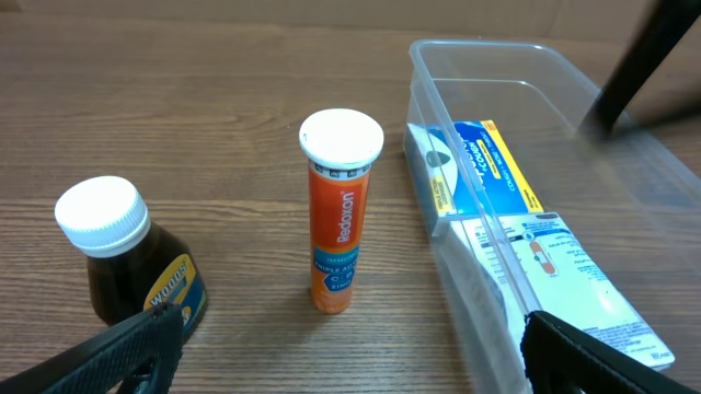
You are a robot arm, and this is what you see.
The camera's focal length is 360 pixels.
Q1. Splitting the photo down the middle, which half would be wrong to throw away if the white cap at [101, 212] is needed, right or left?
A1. Left.

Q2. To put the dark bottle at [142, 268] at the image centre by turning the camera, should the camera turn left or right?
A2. Left.

